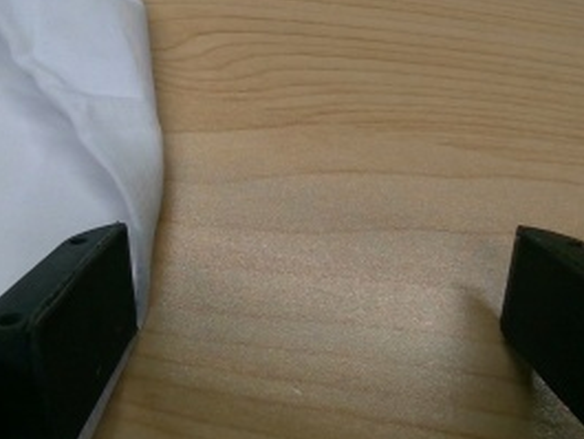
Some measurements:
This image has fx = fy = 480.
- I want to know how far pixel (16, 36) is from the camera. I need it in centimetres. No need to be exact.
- Roughly 12 centimetres from the viewpoint.
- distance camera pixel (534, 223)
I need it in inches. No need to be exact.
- I'd estimate 5 inches.
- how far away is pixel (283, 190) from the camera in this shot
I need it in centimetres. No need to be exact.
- Looks like 12 centimetres.
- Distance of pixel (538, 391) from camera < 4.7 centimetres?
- no
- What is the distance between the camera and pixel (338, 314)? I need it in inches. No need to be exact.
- 4 inches from the camera.
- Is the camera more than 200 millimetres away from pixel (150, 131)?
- no
